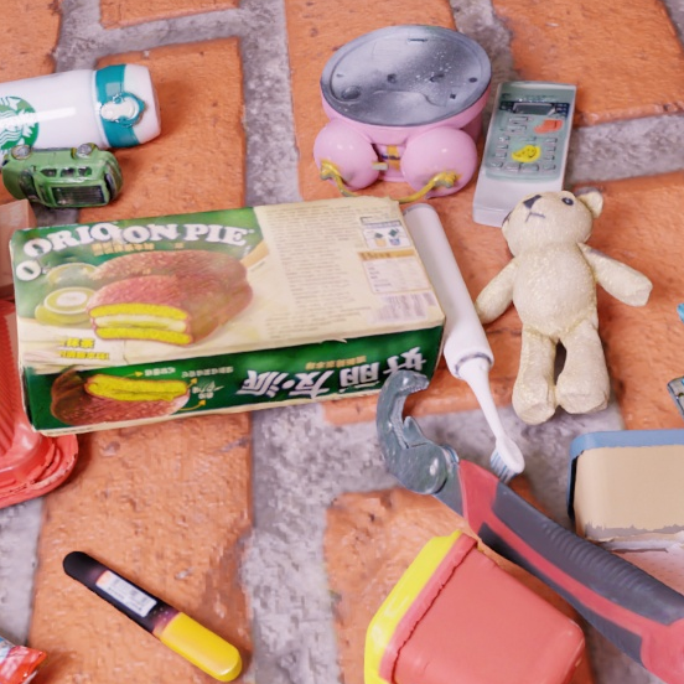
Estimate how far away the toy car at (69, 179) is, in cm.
82.9
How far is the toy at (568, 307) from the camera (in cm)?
65.4
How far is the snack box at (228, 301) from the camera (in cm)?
66.9
